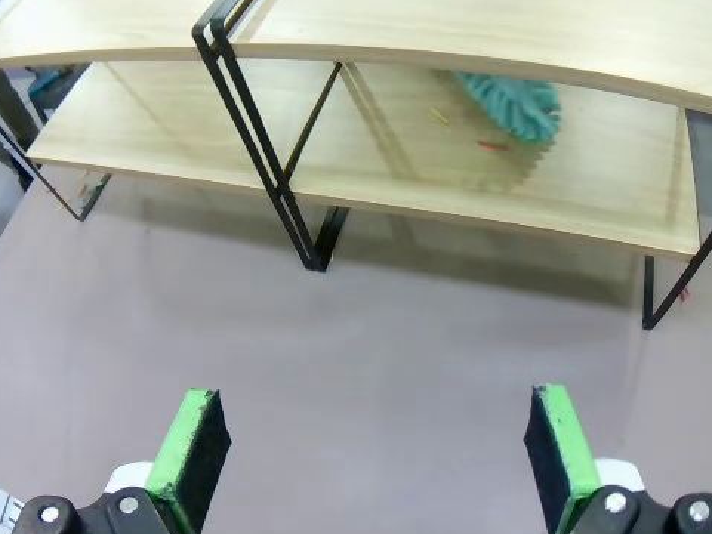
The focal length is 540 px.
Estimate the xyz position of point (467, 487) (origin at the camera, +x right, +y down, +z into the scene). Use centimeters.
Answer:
(11.2, 22.5, 50.5)

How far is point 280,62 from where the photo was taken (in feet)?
2.059

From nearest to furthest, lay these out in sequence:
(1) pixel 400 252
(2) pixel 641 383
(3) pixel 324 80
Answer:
1. (2) pixel 641 383
2. (3) pixel 324 80
3. (1) pixel 400 252

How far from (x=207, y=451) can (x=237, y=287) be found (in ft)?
1.796

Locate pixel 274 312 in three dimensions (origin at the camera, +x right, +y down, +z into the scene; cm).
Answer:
(-9.8, 5.5, 63.8)

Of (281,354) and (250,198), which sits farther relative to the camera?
(250,198)

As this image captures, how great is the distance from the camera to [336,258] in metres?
0.660

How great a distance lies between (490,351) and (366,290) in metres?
0.162

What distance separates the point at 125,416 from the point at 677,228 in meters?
0.640

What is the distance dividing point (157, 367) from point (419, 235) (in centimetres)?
36.5

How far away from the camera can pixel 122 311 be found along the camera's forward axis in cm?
67.6

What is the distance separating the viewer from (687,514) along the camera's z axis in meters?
0.081

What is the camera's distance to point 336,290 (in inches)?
25.14

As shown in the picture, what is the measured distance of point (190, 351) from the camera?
631 millimetres

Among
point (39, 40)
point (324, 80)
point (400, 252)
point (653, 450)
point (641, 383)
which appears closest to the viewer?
point (39, 40)

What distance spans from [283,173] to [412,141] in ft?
0.436

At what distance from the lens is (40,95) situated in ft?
5.892

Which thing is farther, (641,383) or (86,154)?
(86,154)

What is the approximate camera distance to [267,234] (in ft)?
2.282

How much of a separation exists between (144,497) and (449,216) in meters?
0.412

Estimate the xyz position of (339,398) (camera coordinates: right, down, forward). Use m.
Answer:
(-0.018, 0.144, 0.574)

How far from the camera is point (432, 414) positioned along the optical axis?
1.798 feet

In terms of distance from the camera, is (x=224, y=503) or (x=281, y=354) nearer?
(x=224, y=503)
